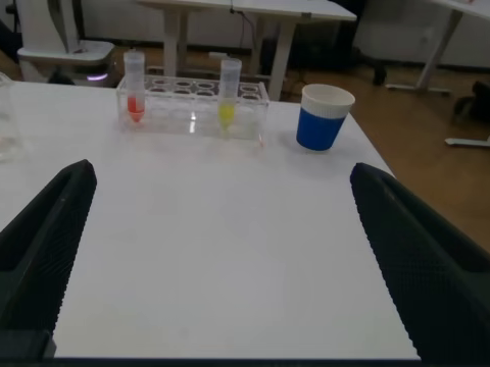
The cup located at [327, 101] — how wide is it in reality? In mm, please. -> Probably around 64 mm.
